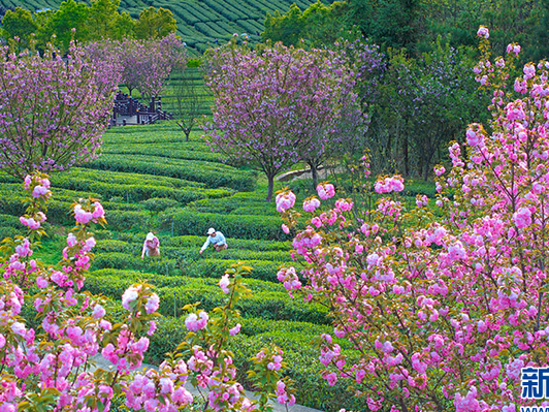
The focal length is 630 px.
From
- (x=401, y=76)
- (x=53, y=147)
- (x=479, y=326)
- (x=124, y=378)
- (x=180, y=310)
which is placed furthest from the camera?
(x=401, y=76)

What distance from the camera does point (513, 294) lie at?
524cm

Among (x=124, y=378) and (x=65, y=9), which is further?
(x=65, y=9)

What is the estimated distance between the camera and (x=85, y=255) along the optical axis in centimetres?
532

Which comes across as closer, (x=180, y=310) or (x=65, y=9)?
(x=180, y=310)

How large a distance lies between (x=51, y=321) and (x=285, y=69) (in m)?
16.0

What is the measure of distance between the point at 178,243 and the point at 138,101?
39.7 m

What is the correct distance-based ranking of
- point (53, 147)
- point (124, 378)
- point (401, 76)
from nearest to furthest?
point (124, 378), point (53, 147), point (401, 76)

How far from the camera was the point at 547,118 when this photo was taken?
683 centimetres

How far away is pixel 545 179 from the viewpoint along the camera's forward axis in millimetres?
5877

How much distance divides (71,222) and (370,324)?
14.7 metres

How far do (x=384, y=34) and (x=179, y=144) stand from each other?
41.1 ft

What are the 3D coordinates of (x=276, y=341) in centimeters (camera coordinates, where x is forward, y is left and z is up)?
(1025, -2, -220)

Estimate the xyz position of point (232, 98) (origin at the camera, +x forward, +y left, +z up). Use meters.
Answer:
(20.09, 1.33, 3.42)

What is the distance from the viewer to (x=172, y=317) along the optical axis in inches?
453

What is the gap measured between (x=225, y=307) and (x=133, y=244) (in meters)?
11.8

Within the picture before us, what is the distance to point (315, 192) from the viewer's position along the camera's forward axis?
21917mm

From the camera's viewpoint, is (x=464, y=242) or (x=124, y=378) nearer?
(x=124, y=378)

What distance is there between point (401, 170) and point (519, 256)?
18328mm

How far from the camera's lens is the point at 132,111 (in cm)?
5112

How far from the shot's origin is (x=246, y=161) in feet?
67.7

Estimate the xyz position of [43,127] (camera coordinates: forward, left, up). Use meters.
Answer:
(17.92, 6.59, 2.24)

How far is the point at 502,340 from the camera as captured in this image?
5.55 m
